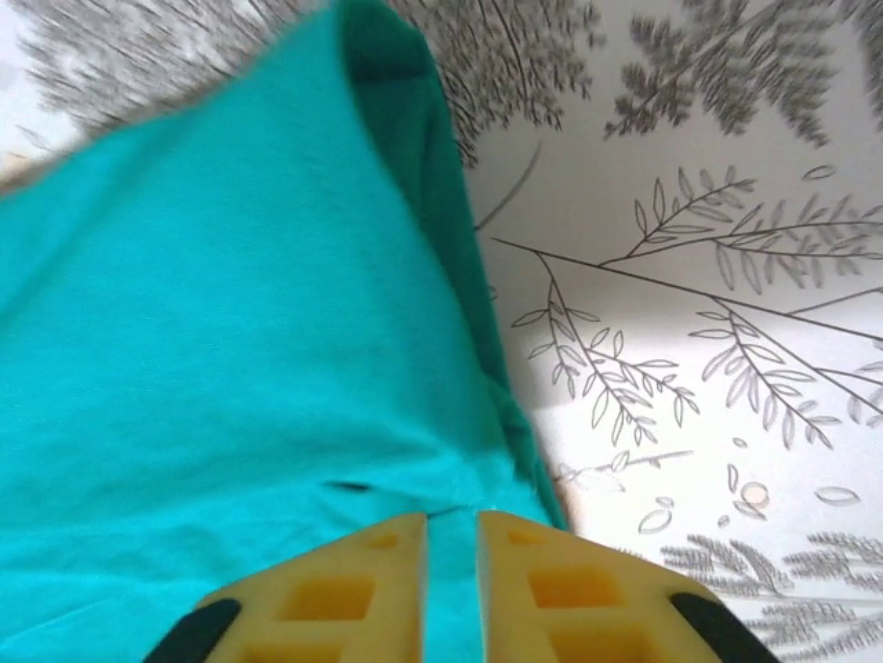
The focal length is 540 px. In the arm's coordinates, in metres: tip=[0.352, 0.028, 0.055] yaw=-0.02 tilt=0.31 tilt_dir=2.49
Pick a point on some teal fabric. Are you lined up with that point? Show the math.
Teal fabric: at (253, 369)
Where the gripper would land: (481, 463)
Error right in the image: about -0.052 m
Error up in the image: about 0.019 m
Image right, in the arm's axes = (cos(yaw), sin(yaw)) = (cos(-0.02), sin(-0.02)) = (1.000, -0.020)
Image up, in the arm's axes = (-sin(yaw), cos(yaw)) = (0.020, 1.000)
Move = error right * image right + error up * image up = -0.052 * (1.000, -0.020) + 0.019 * (0.020, 1.000) = (-0.052, 0.020) m
Target = tip + move = (0.352, 0.028) + (-0.052, 0.020) = (0.300, 0.048) m
Distance to move = sqrt((-0.052)^2 + 0.020^2) = 0.056 m
Lined up (within 0.02 m)? 0.056 >= 0.02, so no
